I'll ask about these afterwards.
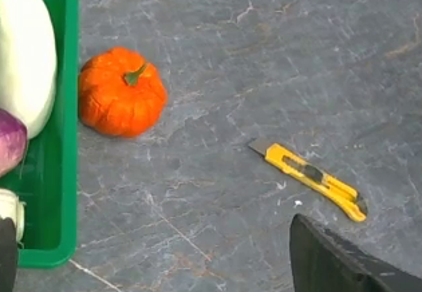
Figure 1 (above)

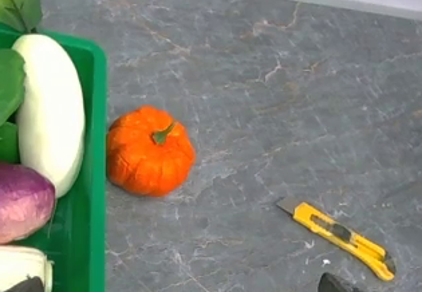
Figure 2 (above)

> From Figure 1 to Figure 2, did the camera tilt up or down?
Up
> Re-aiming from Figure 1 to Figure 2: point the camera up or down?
Up
